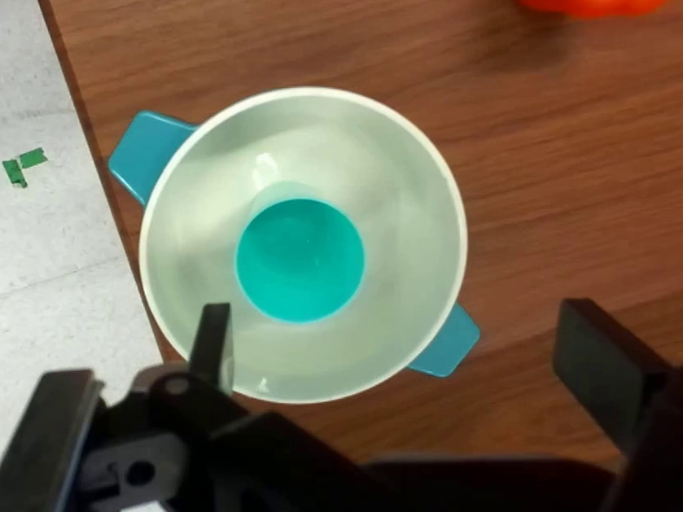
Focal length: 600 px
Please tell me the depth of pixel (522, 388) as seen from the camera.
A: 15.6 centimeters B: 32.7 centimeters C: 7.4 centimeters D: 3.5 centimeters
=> B
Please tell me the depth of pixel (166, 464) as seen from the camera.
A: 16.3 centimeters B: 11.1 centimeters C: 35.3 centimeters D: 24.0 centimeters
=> B
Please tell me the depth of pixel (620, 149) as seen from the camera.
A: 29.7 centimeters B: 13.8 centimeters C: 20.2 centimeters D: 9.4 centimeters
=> A
